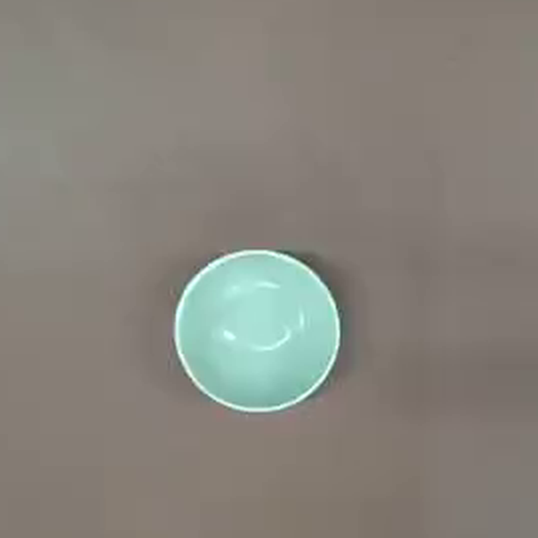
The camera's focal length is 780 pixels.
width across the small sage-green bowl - 0.123 metres.
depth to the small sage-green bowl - 0.600 metres.
